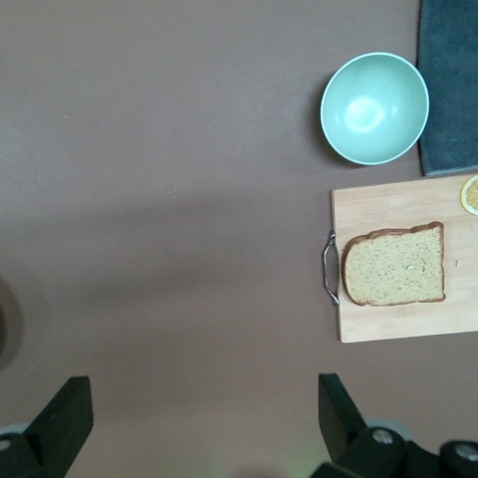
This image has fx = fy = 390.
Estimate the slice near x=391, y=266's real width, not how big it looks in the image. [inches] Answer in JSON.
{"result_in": 5.8}

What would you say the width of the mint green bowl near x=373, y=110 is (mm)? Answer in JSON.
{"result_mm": 131}

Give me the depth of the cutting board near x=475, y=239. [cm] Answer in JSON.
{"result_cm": 54.9}

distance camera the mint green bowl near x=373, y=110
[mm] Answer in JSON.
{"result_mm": 512}

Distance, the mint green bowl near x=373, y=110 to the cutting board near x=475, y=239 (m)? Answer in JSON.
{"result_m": 0.239}

